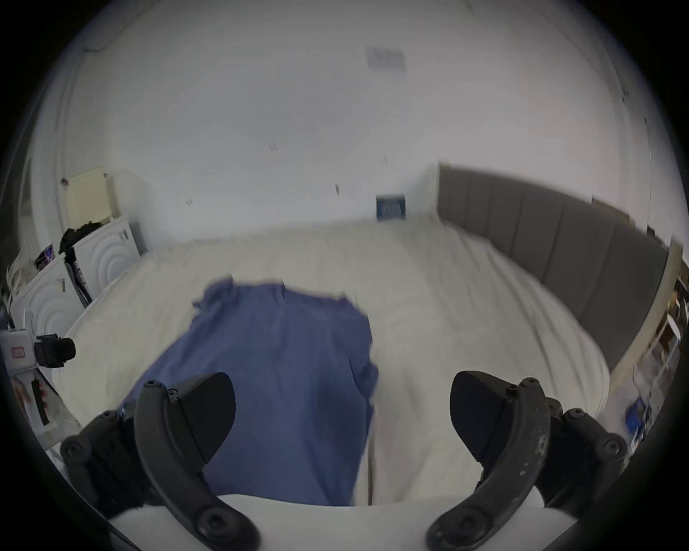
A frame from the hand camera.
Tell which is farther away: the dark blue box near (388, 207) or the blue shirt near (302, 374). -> the dark blue box
